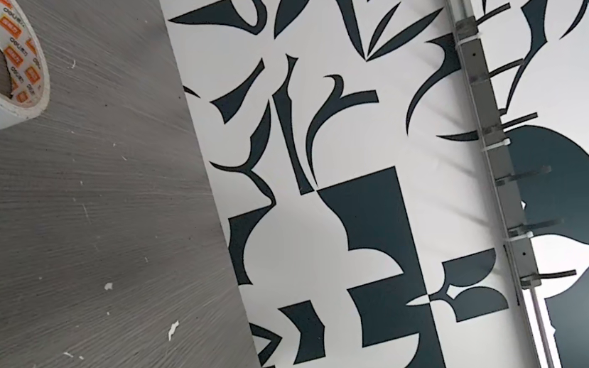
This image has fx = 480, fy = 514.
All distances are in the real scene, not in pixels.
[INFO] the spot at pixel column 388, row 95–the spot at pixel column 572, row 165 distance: 303mm
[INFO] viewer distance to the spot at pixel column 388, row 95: 803mm
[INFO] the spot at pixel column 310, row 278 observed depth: 804mm
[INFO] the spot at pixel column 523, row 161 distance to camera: 772mm
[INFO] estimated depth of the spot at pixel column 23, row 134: 338mm
